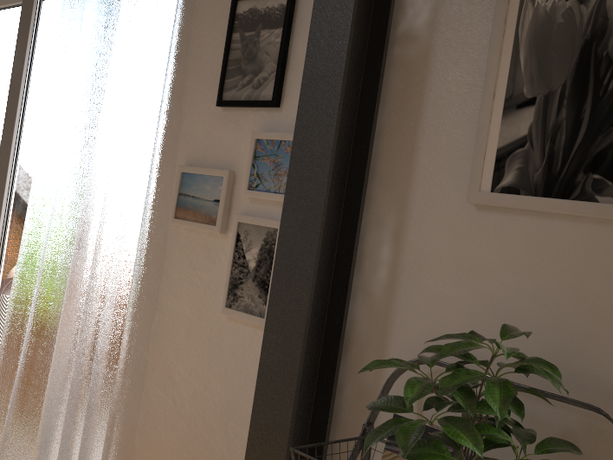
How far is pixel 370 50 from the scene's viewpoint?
5.99 feet

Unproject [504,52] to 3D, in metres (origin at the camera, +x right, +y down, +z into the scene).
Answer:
(0.42, -0.37, 1.60)

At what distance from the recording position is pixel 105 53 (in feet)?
8.82

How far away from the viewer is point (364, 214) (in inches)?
72.9

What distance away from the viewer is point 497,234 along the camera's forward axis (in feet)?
5.24

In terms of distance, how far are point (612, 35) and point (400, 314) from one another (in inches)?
29.0

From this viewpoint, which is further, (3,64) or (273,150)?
(3,64)

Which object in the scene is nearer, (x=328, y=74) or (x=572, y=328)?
(x=572, y=328)

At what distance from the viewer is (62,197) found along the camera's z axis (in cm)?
266

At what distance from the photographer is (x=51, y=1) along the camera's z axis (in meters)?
2.80

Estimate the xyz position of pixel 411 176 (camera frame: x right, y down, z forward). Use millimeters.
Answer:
(242, -124, 1764)

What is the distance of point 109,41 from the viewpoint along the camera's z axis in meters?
2.69

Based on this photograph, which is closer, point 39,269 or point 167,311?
point 167,311

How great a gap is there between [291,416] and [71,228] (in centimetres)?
131

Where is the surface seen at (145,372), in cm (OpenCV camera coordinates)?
(-50, 45, 240)

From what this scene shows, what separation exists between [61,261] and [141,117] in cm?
60

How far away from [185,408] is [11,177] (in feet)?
3.81

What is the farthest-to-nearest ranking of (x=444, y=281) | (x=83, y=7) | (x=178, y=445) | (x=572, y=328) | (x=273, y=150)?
(x=83, y=7), (x=178, y=445), (x=273, y=150), (x=444, y=281), (x=572, y=328)

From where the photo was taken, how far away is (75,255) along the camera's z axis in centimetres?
260

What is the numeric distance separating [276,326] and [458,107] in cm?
64

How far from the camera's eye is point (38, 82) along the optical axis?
110 inches

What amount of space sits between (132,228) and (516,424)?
58.3 inches

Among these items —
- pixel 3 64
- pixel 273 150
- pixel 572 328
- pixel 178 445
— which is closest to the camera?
pixel 572 328
